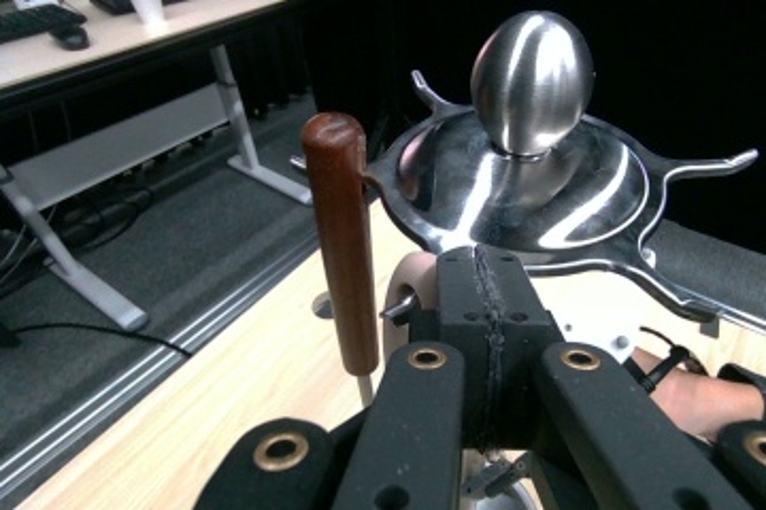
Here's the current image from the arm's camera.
How wide must the gripper open to fit around the egg-shaped knob? Tell me briefly.
I'd estimate 34 millimetres.

What's the depth of the egg-shaped knob in this frame? Tell me briefly.
Estimated at 117 millimetres.

